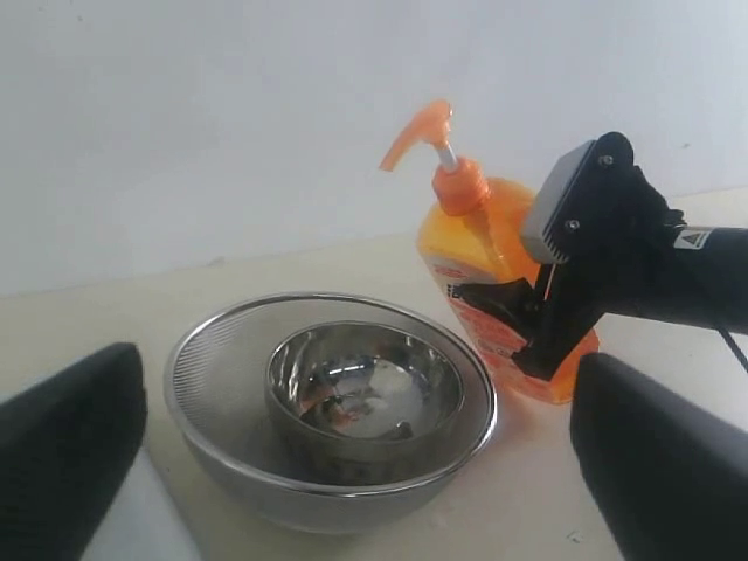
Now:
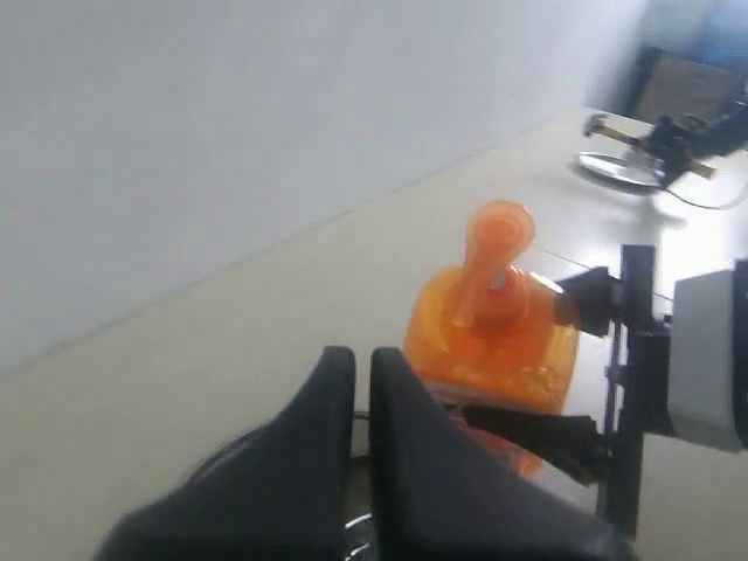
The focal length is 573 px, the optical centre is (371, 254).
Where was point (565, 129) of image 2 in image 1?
out of view
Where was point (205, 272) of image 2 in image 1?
[334, 238]
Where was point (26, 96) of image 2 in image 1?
[211, 69]
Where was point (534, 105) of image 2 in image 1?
[735, 160]
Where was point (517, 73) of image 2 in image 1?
[701, 119]
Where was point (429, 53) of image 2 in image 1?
[572, 82]
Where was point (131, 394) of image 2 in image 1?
[251, 294]
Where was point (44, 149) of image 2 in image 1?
[220, 108]
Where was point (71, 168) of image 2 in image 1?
[237, 126]
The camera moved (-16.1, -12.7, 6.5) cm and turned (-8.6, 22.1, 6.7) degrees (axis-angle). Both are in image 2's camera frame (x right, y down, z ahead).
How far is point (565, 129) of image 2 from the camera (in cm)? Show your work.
Same point in image 1: out of view, so can't triangulate
Depth by eye ≈ 156.7 cm
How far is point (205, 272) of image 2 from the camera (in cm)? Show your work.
Same point in image 1: (334, 238)
Lens distortion: small
Corrected for the turn = (334, 238) rotated by (8.6, -22.1, -6.7) degrees = (84, 163)
Disparity in x = 84 − 205 = -121 px
Pixels from centre = 84 − 371 = -287 px
Depth = (focal length × move right − pixels from centre × move ahead) / disparity = (573 × (-16.1) − (-287) × 6.5) / (-121) = (-9225.3 − (-1865.5)) / (-121) = -7359.8 / (-121) = 60.8 cm
